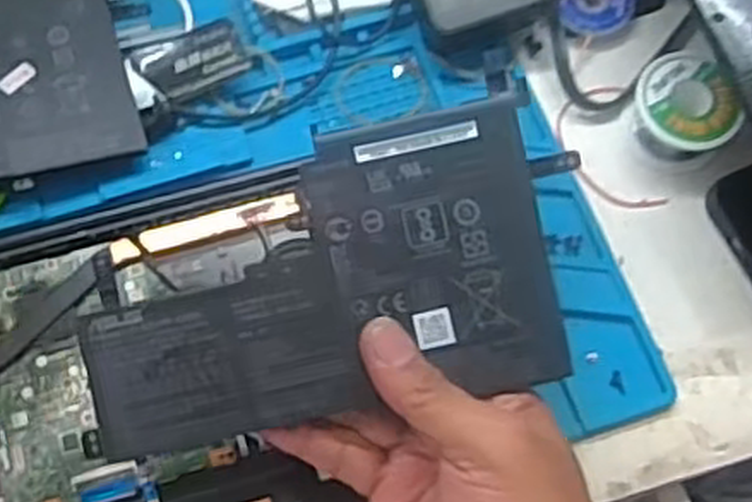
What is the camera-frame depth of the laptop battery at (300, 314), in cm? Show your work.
Opposite edges: (77, 340), (549, 255)
True span parallel to the image plane ≈ 19.2 cm
Span in pixels = √((549 − 77)² + (340 − 255)²) = 480 px
Focal length ≈ 950 px
Distance from the camera = focal length × true span / span in pixels = 950 × 19.2 / 480 = 38.0 cm
